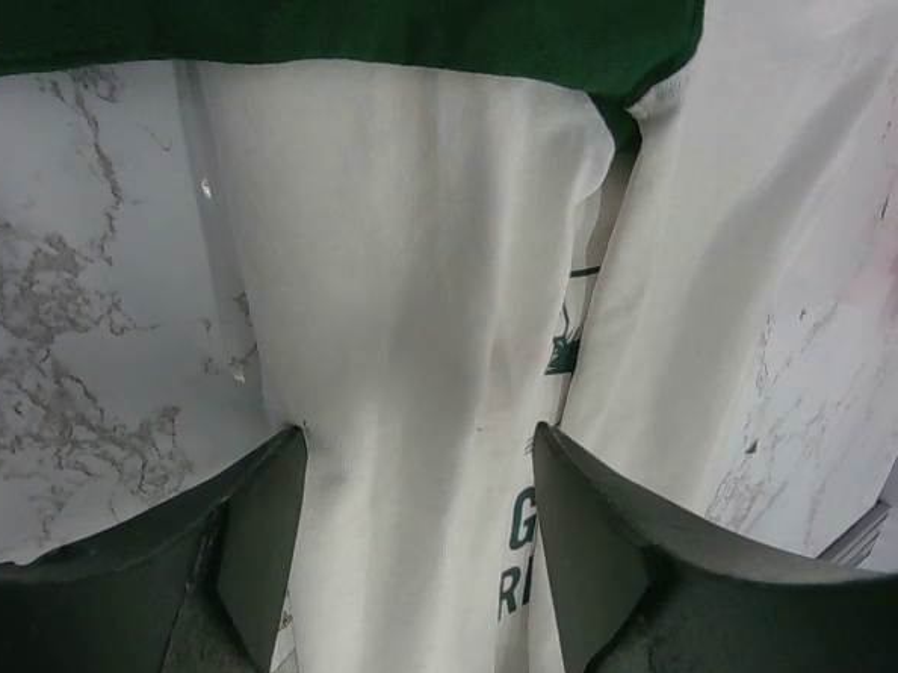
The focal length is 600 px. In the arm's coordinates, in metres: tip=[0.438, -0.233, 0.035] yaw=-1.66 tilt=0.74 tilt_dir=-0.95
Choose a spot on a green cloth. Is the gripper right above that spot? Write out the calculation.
Green cloth: pixel (606, 49)
Spot straight below the gripper: (379, 411)
Gap right in the picture ~ 0.048 m
Gap up in the picture ~ 0.089 m
Picture right, in the arm's axes = (cos(yaw), sin(yaw)) = (cos(-1.66), sin(-1.66)) = (-0.089, -0.996)
Picture up, in the arm's axes = (-sin(yaw), cos(yaw)) = (0.996, -0.089)
Move = gap right * picture right + gap up * picture up = 0.048 * (-0.089, -0.996) + 0.089 * (0.996, -0.089) = (0.084, -0.056) m
Goal = tip + move = (0.438, -0.233) + (0.084, -0.056) = (0.522, -0.289) m
Length of the move = sqrt(0.084**2 + (-0.056)**2) = 0.101 m
Lined up (within 0.02 m)? 0.101 >= 0.02, so no
